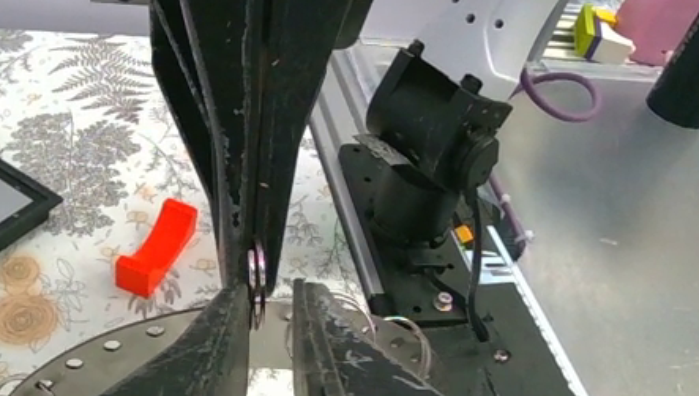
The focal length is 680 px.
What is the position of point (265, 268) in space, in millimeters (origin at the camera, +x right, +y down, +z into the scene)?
(-20, 17, 159)

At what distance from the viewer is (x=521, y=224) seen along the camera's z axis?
0.596 meters

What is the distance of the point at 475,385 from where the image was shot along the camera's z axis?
0.457m

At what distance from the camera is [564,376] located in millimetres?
479

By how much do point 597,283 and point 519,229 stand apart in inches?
2.87

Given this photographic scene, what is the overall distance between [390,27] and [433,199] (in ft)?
1.184

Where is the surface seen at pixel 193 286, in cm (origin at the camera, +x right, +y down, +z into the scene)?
(-11.0, 6.2, 46.7)

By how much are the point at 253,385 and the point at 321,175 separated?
22.3 centimetres

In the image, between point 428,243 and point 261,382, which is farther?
point 428,243

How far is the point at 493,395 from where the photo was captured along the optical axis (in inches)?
17.92

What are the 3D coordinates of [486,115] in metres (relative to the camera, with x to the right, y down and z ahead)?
(0.088, -0.053, 0.454)

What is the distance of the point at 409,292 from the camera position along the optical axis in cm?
49.6

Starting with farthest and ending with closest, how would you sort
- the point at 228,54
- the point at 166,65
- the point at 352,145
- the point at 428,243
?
the point at 352,145 > the point at 428,243 > the point at 166,65 > the point at 228,54

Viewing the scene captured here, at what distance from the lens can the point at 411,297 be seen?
1.617ft

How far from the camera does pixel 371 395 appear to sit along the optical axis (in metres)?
0.084

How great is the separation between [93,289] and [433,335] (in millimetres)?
236

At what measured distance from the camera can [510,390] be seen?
1.507ft

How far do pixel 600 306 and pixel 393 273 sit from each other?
16.8 centimetres

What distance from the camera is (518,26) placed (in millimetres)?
431

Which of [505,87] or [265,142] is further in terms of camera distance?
[505,87]

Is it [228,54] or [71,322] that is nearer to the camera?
[228,54]

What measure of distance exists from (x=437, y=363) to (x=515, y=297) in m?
0.098

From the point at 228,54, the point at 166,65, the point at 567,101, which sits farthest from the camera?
the point at 567,101
